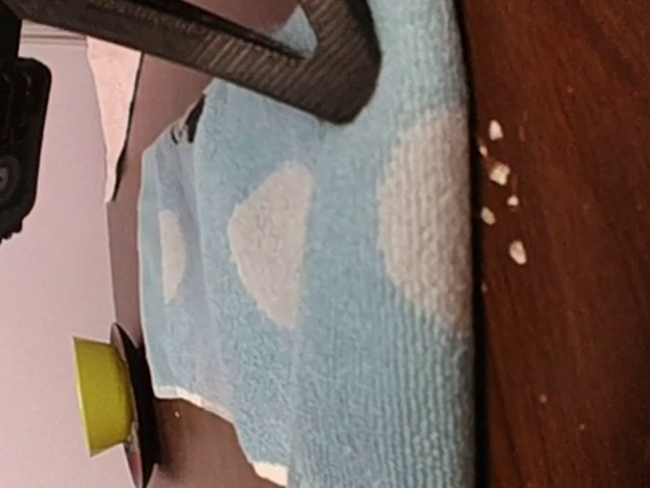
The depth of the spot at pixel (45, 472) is 52.4 cm.
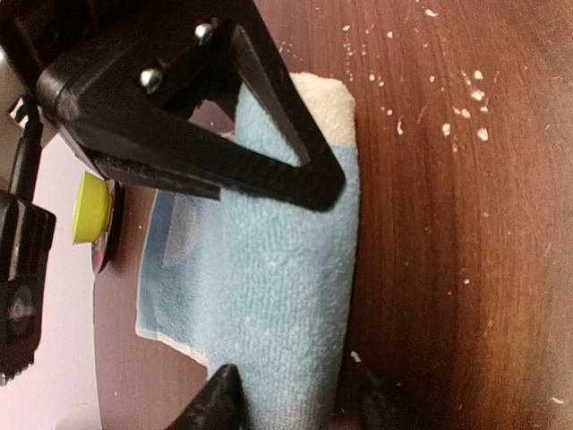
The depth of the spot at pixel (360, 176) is 11.3 cm.
